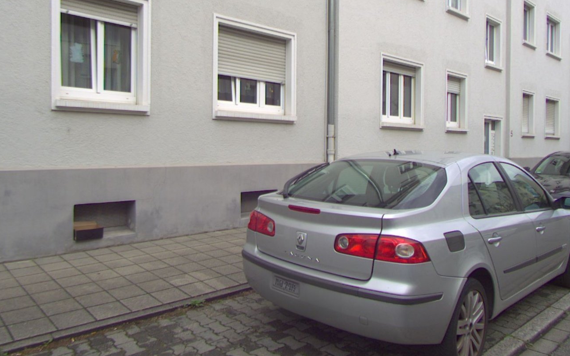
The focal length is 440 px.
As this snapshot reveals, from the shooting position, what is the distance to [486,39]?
1343 centimetres

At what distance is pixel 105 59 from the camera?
603 centimetres

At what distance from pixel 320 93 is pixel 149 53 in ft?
11.9

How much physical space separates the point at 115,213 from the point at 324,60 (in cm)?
481

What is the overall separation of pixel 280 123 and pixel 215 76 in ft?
5.18

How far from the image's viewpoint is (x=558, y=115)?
18.4 metres

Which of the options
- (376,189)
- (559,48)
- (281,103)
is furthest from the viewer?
(559,48)

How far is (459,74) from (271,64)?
6689 mm

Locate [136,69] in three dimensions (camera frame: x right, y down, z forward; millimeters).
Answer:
(-2133, -1498, 6082)

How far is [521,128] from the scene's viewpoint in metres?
15.3

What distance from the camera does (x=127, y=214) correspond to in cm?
607

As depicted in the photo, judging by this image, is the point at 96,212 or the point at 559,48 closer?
the point at 96,212

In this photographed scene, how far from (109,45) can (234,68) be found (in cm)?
206

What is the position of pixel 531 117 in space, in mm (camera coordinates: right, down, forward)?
(8909, -2125, 16323)

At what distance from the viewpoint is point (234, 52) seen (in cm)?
724

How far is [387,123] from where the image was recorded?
9675mm

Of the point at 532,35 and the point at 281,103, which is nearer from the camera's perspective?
the point at 281,103

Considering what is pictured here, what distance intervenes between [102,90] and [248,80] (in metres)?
2.64

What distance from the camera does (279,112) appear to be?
8058 mm

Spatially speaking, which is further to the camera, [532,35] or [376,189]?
[532,35]

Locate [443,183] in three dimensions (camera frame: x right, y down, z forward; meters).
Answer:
(1.06, 0.03, 3.03)

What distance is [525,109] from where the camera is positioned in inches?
612

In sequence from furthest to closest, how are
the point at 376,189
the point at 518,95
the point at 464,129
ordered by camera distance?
the point at 518,95 > the point at 464,129 > the point at 376,189
